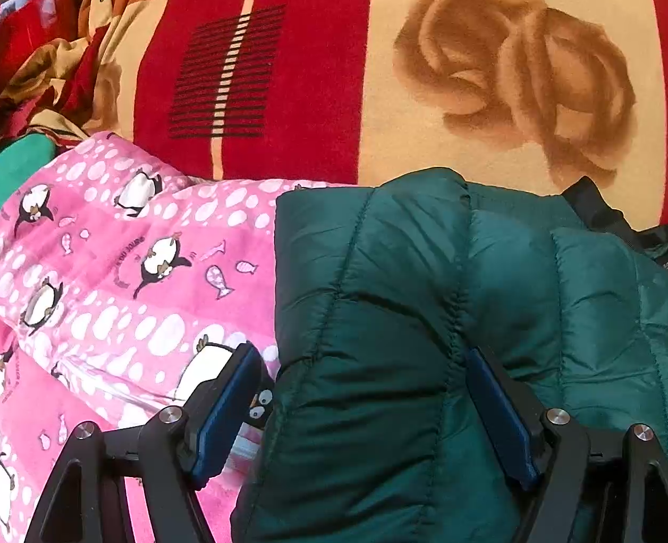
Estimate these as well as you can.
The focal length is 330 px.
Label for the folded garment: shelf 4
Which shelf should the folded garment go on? The folded garment should go on shelf 4.
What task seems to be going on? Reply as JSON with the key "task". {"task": "handling or folding a green puffer garment"}
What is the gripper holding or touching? The gripper seems to be at, and likely touching, a dark green quilted puffer garment.
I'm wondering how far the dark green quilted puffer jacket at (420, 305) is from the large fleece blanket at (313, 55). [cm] 23.1 cm
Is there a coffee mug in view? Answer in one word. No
